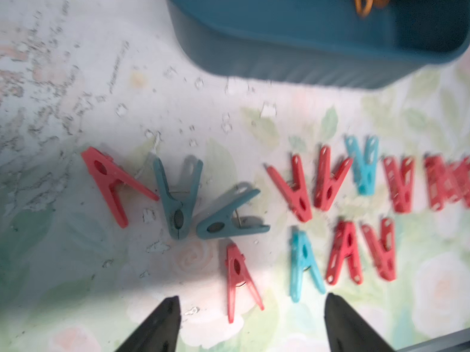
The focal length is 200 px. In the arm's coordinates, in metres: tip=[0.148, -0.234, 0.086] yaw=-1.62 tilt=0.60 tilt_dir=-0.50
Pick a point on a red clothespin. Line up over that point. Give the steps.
Red clothespin: pixel (109, 175)
Going straight down, the gripper lands at: (228, 259)
Gap right in the picture: about -0.083 m
Gap up in the picture: about 0.060 m
Picture right, in the arm's axes = (cos(yaw), sin(yaw)) = (cos(-1.62), sin(-1.62)) = (-0.049, -0.999)
Picture up, in the arm's axes = (-sin(yaw), cos(yaw)) = (0.999, -0.049)
Move = gap right * picture right + gap up * picture up = -0.083 * (-0.049, -0.999) + 0.060 * (0.999, -0.049) = (0.064, 0.080) m
Target = tip + move = (0.148, -0.234) + (0.064, 0.080) = (0.212, -0.154) m
Distance to move = sqrt(0.064^2 + 0.080^2) = 0.102 m
Lined up already (within 0.02 m)? 0.102 >= 0.02, so no
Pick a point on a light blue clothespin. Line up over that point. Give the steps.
Light blue clothespin: pixel (303, 255)
Going straight down, the gripper lands at: (228, 259)
Gap right in the picture: about 0.063 m
Gap up in the picture: about -0.002 m
Picture right, in the arm's axes = (cos(yaw), sin(yaw)) = (cos(-1.62), sin(-1.62)) = (-0.049, -0.999)
Picture up, in the arm's axes = (-sin(yaw), cos(yaw)) = (0.999, -0.049)
Move = gap right * picture right + gap up * picture up = 0.063 * (-0.049, -0.999) + (-0.002) * (0.999, -0.049) = (-0.005, -0.063) m
Target = tip + move = (0.148, -0.234) + (-0.005, -0.063) = (0.143, -0.297) m
Distance to move = sqrt((-0.005)^2 + (-0.063)^2) = 0.063 m
Lined up already (within 0.02 m)? 0.063 >= 0.02, so no
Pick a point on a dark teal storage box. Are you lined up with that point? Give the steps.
Dark teal storage box: pixel (292, 29)
Going straight down, the gripper lands at: (228, 259)
Gap right in the picture: about 0.063 m
Gap up in the picture: about 0.193 m
Picture right, in the arm's axes = (cos(yaw), sin(yaw)) = (cos(-1.62), sin(-1.62)) = (-0.049, -0.999)
Picture up, in the arm's axes = (-sin(yaw), cos(yaw)) = (0.999, -0.049)
Move = gap right * picture right + gap up * picture up = 0.063 * (-0.049, -0.999) + 0.193 * (0.999, -0.049) = (0.190, -0.072) m
Target = tip + move = (0.148, -0.234) + (0.190, -0.072) = (0.338, -0.306) m
Distance to move = sqrt(0.190^2 + (-0.072)^2) = 0.203 m
Lined up (within 0.02 m)? 0.203 >= 0.02, so no
